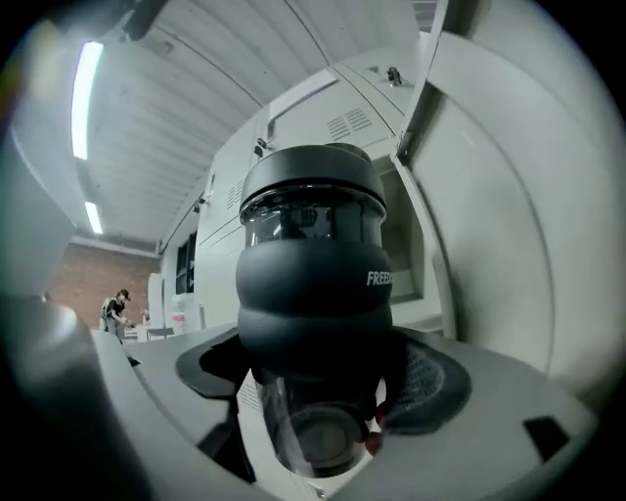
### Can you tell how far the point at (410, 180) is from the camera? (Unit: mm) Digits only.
143

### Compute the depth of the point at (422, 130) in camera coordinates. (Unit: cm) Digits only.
11

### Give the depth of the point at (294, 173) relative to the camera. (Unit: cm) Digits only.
7

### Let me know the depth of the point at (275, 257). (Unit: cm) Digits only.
7

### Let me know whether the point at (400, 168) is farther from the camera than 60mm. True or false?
True.

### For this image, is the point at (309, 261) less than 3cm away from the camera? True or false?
False.

